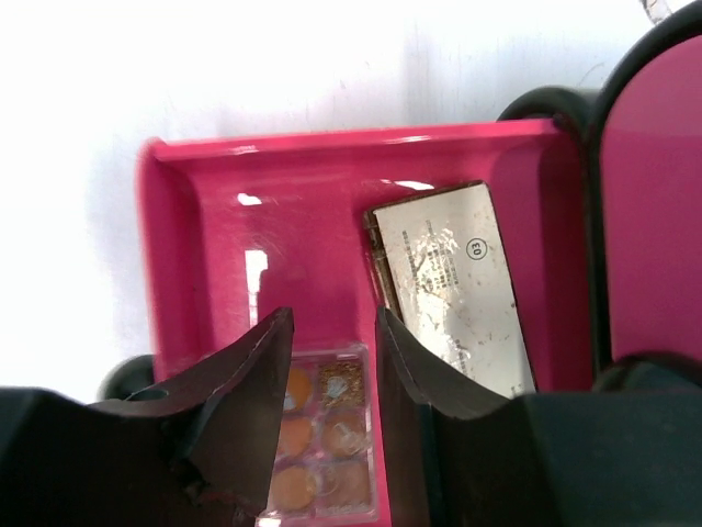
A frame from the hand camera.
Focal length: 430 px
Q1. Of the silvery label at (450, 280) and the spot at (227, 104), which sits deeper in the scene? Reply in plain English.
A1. The spot at (227, 104) sits farther back.

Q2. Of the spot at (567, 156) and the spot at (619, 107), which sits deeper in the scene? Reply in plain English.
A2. The spot at (567, 156) sits farther back.

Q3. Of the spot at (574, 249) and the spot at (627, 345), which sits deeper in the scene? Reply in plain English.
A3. The spot at (574, 249) sits farther back.

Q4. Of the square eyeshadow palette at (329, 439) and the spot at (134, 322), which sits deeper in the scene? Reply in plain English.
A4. The spot at (134, 322) sits farther back.

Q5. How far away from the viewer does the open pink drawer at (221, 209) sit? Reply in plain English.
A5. Roughly 16.7 centimetres from the viewpoint.

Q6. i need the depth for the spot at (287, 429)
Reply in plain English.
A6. Its depth is about 16.9 centimetres.

